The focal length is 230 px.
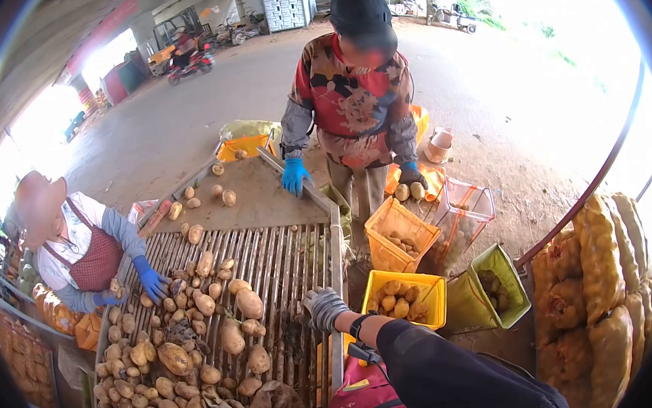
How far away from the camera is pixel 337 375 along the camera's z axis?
431mm

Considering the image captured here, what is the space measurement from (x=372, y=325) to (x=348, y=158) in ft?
2.220

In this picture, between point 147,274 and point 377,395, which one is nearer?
point 377,395

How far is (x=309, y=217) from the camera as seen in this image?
79.9 cm

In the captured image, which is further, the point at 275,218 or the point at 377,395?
the point at 275,218

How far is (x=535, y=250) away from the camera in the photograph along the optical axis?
3.417 feet

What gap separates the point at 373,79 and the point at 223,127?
2.121 metres

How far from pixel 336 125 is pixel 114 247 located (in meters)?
1.038

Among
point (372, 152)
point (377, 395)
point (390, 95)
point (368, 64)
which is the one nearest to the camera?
point (377, 395)

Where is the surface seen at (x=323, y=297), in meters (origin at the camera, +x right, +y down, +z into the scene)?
(-0.005, 0.230, 0.537)

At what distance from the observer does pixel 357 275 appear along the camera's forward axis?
1.450 m

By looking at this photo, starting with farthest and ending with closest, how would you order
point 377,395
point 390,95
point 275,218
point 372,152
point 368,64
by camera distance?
point 372,152, point 275,218, point 390,95, point 368,64, point 377,395

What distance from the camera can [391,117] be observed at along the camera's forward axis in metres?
0.818

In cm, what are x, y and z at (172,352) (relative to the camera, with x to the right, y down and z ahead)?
(-42.1, 40.4, 42.9)

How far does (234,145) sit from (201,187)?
410 mm

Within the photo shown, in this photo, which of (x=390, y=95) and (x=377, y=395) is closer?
(x=377, y=395)

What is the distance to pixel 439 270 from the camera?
3.992 feet

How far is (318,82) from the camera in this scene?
0.707 m

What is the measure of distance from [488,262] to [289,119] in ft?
3.392

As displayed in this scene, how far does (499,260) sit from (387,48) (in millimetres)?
942

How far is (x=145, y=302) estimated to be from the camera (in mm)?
596

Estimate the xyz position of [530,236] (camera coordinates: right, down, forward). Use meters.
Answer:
(1.622, 0.239, 1.276)

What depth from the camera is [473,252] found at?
4.356ft
